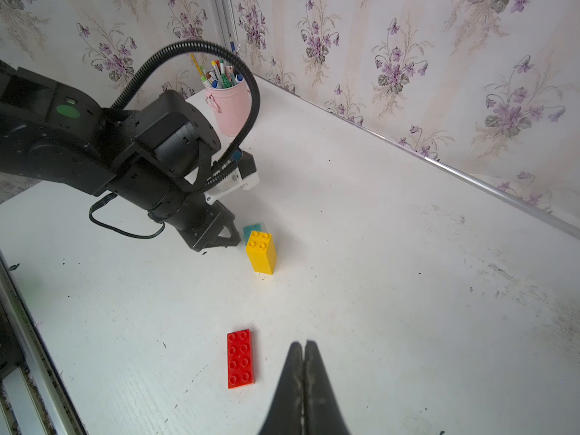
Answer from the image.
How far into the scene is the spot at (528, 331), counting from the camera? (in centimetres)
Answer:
35.5
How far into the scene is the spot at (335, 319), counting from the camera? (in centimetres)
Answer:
37.5
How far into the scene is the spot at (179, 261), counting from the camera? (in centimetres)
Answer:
43.9
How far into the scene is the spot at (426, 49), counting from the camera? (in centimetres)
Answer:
46.5
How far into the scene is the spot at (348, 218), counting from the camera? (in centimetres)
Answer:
47.2
